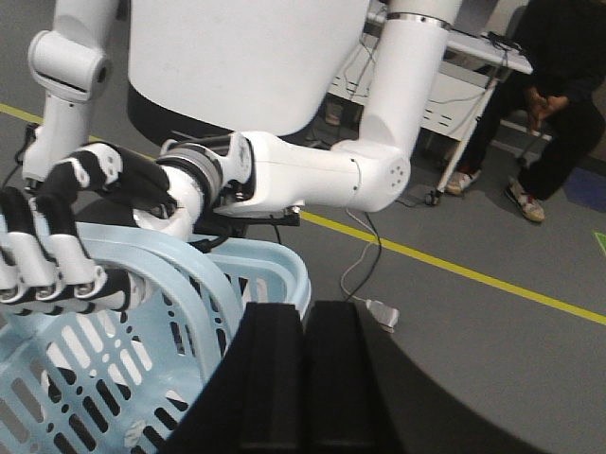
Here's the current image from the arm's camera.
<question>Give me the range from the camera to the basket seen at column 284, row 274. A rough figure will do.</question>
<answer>407 millimeters</answer>
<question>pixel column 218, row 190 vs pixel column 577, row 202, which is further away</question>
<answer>pixel column 577, row 202</answer>
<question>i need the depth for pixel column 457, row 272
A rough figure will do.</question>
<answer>1978 millimeters</answer>
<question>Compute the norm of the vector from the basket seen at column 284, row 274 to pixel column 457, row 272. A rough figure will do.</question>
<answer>1721 millimeters</answer>
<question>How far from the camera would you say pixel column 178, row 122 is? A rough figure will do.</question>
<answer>606 millimeters</answer>
